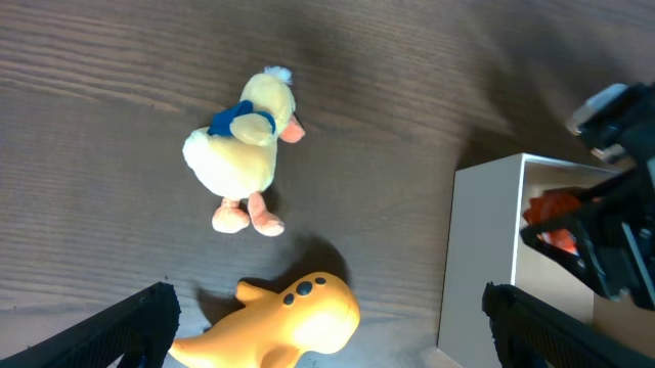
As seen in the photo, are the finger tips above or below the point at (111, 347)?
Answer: above
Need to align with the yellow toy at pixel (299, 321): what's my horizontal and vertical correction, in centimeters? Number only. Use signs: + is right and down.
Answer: [-2.3, 13.7]
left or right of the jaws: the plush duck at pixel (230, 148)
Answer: left
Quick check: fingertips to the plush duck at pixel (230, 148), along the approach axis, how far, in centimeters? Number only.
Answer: 17.8
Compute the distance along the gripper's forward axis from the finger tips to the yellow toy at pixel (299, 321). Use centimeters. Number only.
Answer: 11.4
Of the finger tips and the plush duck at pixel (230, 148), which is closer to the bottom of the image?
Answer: the finger tips
